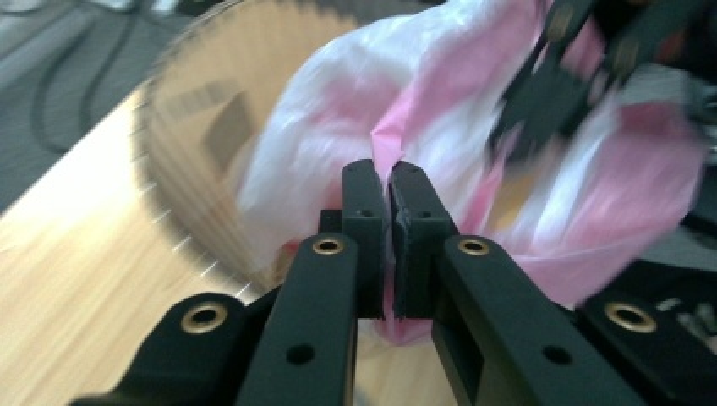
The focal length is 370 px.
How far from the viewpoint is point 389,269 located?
0.312ft

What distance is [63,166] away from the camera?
1.428 feet

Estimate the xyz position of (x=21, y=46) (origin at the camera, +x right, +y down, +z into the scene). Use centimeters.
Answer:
(-132.5, -61.5, 143.6)

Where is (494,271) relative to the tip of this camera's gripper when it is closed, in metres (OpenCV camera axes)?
(0.021, 0.018, -0.038)

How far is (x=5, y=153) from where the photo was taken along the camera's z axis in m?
1.19

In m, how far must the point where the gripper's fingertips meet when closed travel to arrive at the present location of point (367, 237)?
0.02

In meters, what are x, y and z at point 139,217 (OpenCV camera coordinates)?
(-0.245, 0.016, 0.408)

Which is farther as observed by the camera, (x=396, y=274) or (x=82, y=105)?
(x=82, y=105)

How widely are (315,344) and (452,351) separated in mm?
36

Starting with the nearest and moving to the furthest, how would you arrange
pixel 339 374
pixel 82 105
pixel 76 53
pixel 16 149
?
pixel 339 374
pixel 16 149
pixel 82 105
pixel 76 53

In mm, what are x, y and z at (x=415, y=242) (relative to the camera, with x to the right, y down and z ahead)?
(13, 9, 87)

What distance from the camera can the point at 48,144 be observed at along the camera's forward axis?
121.1 cm

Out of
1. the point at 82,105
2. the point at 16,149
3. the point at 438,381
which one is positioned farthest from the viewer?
the point at 82,105

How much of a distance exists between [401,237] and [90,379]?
0.38 metres

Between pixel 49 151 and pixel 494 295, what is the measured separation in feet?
5.09

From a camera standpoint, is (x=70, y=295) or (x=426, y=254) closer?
(x=426, y=254)

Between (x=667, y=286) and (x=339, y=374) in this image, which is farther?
(x=667, y=286)

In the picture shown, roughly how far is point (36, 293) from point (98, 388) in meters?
0.12

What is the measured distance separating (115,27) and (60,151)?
0.65 metres

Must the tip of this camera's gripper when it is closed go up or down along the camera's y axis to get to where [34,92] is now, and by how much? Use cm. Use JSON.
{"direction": "up", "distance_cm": 39.8}

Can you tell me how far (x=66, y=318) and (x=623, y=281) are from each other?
573 millimetres

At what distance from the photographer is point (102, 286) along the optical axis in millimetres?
369

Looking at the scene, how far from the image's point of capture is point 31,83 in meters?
1.34

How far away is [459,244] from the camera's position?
79 mm

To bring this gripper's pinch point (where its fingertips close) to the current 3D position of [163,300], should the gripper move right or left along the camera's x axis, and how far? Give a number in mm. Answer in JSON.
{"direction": "left", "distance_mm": 200}

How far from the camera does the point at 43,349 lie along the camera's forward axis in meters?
0.34

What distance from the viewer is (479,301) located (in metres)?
0.06
